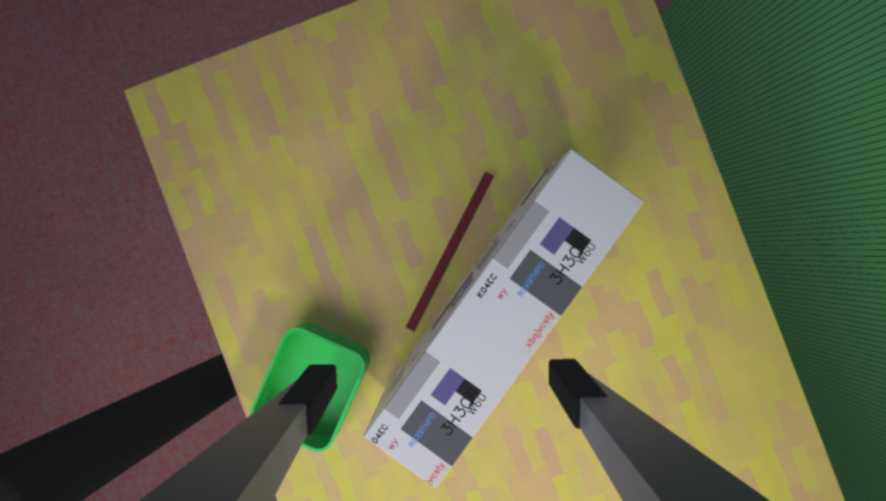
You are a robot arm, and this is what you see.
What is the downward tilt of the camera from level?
Approx. 89 degrees.

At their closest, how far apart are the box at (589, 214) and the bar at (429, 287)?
Approx. 0.9 centimeters.

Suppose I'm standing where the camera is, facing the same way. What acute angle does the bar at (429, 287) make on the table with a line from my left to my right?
Approx. 63 degrees.

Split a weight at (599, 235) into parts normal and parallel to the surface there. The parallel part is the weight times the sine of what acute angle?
Approx. 0 degrees.

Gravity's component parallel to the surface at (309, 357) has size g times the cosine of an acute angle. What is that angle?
Approx. 90 degrees.

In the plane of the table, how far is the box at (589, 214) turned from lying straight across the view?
Approx. 54 degrees.

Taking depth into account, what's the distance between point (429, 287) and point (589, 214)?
Approx. 17.2 centimeters.

